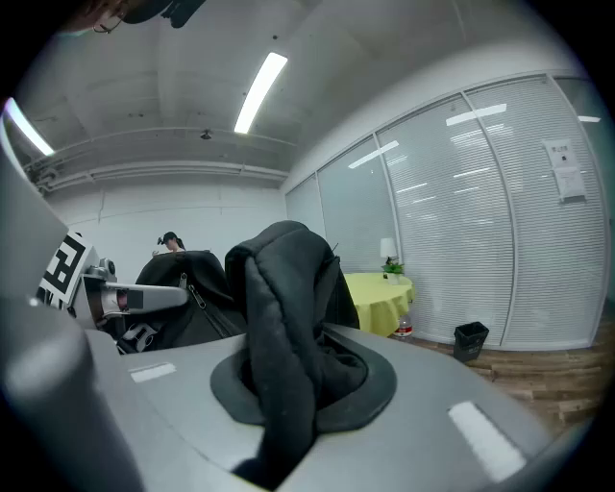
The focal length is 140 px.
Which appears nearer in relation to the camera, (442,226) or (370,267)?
(442,226)

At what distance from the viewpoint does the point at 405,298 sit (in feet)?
2.848

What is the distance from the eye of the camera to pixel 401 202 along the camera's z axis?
1381 mm

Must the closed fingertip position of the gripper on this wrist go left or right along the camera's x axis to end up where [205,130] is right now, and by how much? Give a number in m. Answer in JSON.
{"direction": "left", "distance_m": 1.495}

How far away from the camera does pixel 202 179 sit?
2.507 meters

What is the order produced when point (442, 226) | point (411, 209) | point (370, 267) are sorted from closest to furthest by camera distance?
point (442, 226) → point (411, 209) → point (370, 267)

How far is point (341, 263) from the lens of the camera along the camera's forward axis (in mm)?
2120

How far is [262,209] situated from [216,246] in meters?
1.265

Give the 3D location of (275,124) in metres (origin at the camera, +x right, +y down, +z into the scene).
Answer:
(-0.678, -2.526, 2.447)

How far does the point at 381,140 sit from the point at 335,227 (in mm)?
1324

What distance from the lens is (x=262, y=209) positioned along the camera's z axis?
10.339 ft

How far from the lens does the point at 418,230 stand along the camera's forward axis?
1269mm

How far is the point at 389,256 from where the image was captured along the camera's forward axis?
4.207 ft

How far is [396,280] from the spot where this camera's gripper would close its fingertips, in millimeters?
1231

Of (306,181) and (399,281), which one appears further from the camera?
(306,181)

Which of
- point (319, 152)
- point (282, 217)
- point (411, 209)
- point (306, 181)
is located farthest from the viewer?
point (282, 217)

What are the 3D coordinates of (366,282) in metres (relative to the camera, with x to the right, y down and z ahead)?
(0.555, 0.347, 1.301)

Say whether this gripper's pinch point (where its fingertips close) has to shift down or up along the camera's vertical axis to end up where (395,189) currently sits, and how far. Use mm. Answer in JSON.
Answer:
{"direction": "up", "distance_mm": 682}

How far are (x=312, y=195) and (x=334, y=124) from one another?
4.138ft

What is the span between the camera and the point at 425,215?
1203mm

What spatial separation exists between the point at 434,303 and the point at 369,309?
1.001 m

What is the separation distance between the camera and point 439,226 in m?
1.102

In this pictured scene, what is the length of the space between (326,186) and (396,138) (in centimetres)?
122.6

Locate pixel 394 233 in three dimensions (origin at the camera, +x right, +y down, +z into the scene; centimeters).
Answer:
(96.1, -13.9, 147.6)

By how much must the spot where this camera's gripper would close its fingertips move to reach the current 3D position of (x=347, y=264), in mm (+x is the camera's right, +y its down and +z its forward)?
(571, 211, 1929)

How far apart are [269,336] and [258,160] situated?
3.645 metres

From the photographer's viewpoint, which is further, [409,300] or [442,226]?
[442,226]
